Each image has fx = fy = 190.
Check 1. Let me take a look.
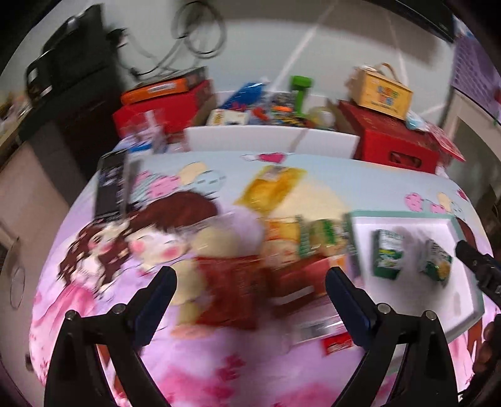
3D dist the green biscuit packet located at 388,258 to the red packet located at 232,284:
8.0 inches
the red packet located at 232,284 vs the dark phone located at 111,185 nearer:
the red packet
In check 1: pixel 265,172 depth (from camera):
10.9 inches
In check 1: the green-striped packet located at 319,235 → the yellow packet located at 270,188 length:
3.7 inches
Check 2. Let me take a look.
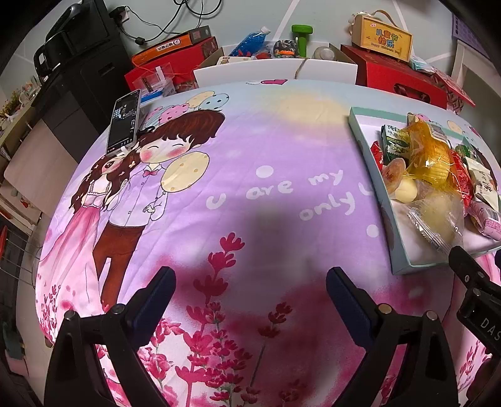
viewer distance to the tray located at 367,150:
7.3 inches
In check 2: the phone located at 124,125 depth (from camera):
11.7 inches
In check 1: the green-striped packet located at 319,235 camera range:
8.9 inches
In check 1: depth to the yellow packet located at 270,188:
10.4 inches
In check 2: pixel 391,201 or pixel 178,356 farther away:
pixel 391,201
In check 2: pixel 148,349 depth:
5.2 inches
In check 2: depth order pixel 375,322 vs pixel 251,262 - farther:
pixel 251,262
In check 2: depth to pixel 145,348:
5.2 inches
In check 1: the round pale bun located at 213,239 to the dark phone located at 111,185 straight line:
9.9 inches
